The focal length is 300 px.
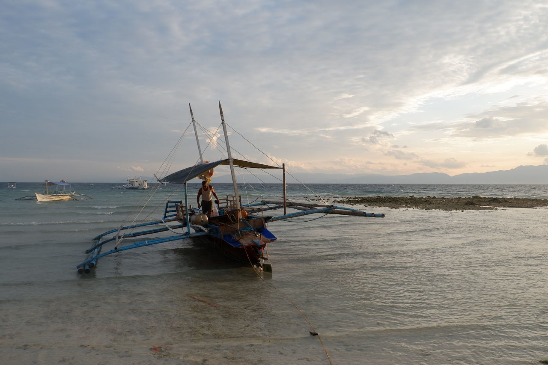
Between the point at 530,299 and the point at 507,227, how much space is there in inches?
522

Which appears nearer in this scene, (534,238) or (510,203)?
(534,238)

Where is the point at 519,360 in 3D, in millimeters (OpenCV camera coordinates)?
(3670, 2667, 4555)

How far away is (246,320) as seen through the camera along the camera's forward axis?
597 cm

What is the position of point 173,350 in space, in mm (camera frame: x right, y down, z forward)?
(-1624, 2710, 4898)

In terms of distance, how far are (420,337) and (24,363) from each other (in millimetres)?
6303

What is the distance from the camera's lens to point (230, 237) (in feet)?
32.0

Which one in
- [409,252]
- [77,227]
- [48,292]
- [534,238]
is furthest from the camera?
[77,227]

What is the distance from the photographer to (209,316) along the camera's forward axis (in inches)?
244

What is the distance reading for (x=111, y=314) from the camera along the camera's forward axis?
6.29 meters

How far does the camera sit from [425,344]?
5.00 meters

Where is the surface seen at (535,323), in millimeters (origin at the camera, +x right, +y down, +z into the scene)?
(4855, 2620, 5641)

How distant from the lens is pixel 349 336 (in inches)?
208

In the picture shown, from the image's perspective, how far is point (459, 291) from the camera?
7340 mm

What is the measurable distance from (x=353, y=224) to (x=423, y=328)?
14.8 meters

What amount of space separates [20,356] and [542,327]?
8866 millimetres

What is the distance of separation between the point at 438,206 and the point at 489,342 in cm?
3002

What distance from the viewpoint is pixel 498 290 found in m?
7.33

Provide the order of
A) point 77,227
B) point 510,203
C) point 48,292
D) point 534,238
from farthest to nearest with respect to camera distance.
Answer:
1. point 510,203
2. point 77,227
3. point 534,238
4. point 48,292

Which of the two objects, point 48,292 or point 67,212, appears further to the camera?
point 67,212

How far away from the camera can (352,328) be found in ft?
18.2

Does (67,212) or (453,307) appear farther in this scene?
(67,212)

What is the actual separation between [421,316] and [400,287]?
5.65ft
